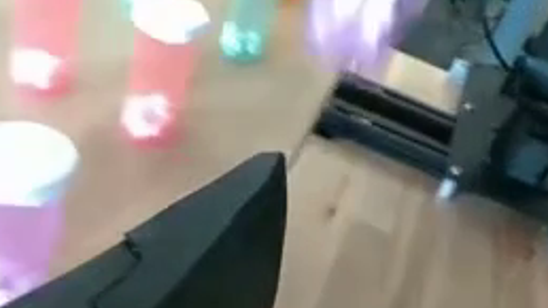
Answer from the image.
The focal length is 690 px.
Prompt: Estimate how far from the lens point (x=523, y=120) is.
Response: 54.5 cm

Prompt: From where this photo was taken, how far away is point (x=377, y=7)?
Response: 15.0 cm

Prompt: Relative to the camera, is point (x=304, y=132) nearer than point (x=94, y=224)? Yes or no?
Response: no

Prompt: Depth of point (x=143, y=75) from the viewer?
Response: 29.3 cm

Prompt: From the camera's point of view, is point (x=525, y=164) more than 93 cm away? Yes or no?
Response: no

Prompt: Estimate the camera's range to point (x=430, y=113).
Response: 62.6 cm

